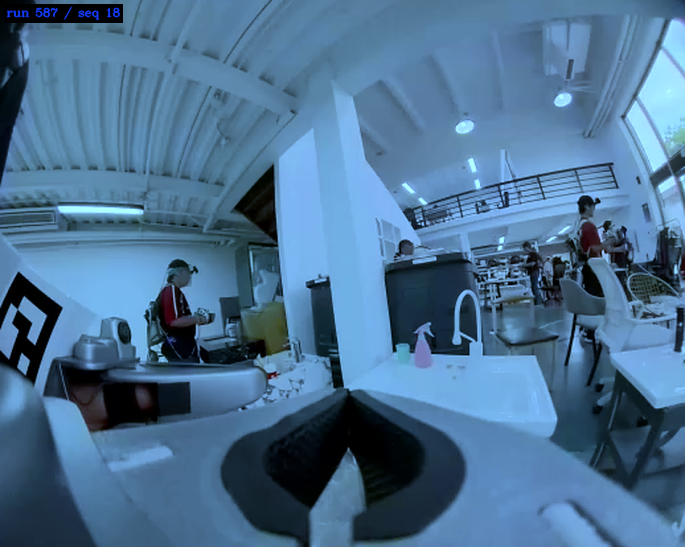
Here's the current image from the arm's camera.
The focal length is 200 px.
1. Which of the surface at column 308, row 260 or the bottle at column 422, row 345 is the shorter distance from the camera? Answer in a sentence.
The bottle at column 422, row 345 is in front.
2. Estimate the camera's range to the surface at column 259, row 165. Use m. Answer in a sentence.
The depth is 2.02 m.
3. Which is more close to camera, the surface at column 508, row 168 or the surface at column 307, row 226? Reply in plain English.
The surface at column 307, row 226, by the look of it.
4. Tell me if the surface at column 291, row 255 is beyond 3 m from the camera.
no
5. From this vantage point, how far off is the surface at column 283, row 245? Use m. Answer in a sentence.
I'd estimate 1.81 m.
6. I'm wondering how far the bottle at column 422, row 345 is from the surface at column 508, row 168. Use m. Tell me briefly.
About 6.21 m apart.
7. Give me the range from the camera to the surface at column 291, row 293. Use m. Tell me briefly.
Around 1.78 m.
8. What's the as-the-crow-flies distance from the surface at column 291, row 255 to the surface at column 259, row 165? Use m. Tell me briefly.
Best guess: 1.13 m.
